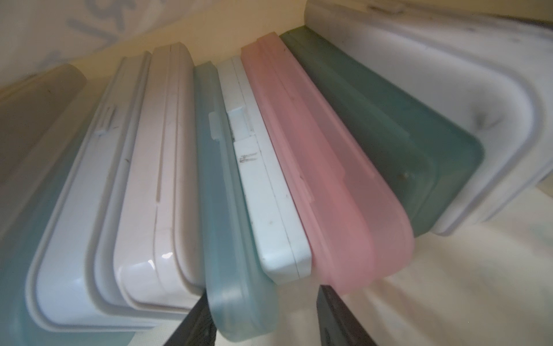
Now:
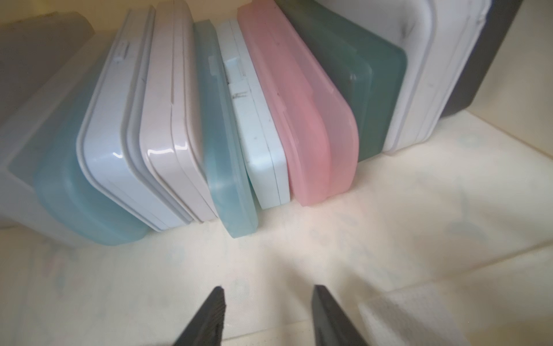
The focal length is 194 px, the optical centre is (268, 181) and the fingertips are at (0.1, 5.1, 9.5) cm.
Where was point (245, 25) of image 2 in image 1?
[251, 69]
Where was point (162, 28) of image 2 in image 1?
[156, 83]
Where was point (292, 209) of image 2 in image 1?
[311, 281]
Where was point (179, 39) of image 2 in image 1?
[173, 100]
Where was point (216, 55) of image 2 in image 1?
[218, 109]
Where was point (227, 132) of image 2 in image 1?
[232, 220]
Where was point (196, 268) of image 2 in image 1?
out of view
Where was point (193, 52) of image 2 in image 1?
[190, 113]
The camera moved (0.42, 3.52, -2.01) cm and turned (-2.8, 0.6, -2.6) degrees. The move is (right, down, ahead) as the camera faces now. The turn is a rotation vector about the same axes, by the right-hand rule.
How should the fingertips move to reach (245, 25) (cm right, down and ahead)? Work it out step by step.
Same point in image 1: (251, 69)
Lens distortion: small, but non-square pixels can throw off triangulation
Estimated depth: about 19.8 cm
Right of the camera: about -2.3 cm
Down from the camera: about -14.8 cm
From the fingertips = (right, down, depth) - fingertips = (-2.3, -14.8, 19.8) - (0.1, 5.1, 9.5) = (-2.4, -19.9, 10.3) cm
If I closed now, would that point be between the fingertips? no
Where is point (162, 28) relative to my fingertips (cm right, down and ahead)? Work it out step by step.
Same point in image 1: (156, 83)
Lens distortion: small, but non-square pixels can throw off triangulation
Estimated depth: about 18.8 cm
Right of the camera: about -10.3 cm
Down from the camera: about -13.9 cm
From the fingertips = (right, down, depth) - fingertips = (-10.3, -13.9, 18.8) - (0.1, 5.1, 9.5) = (-10.4, -19.0, 9.3) cm
If I closed now, would that point be between the fingertips? no
